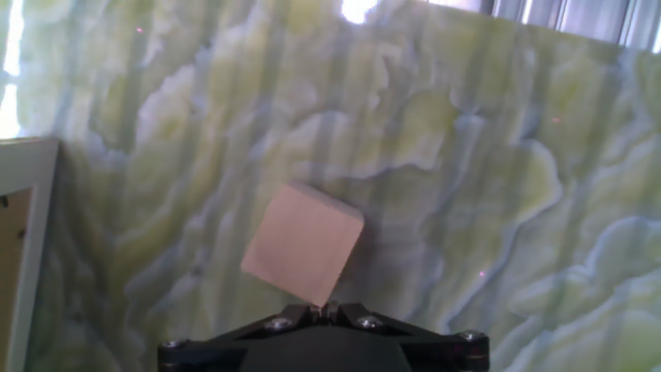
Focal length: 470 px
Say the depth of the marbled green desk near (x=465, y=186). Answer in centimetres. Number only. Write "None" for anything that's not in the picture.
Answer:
28.4
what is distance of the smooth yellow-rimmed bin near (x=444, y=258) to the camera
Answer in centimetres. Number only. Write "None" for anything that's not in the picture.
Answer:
None
